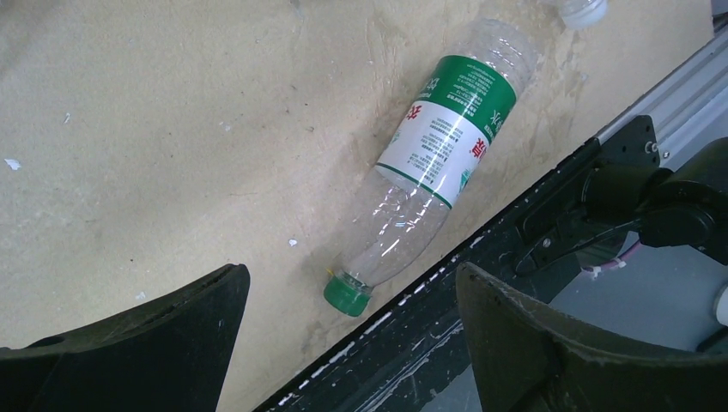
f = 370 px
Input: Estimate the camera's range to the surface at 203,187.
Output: 242 mm
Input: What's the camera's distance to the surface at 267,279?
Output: 273 mm
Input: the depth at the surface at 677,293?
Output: 512 mm
